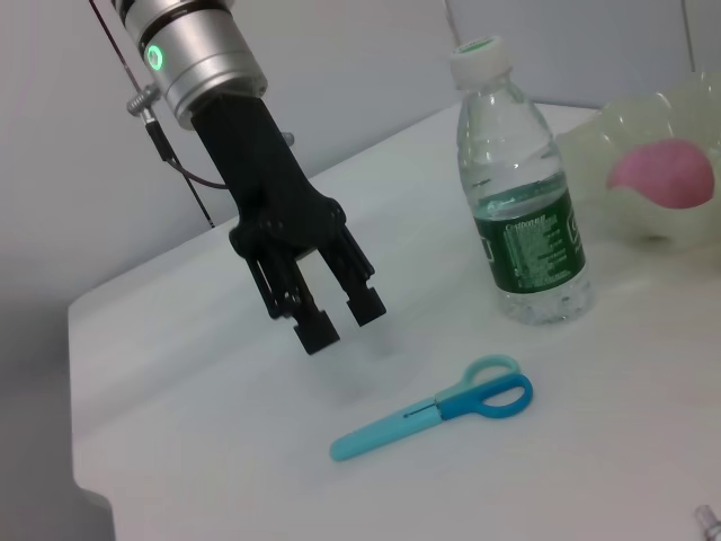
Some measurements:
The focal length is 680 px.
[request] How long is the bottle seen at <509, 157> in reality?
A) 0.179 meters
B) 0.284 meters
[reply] A) 0.179 meters
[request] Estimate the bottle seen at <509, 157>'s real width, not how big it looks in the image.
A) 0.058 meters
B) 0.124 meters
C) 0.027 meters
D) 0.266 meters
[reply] A) 0.058 meters
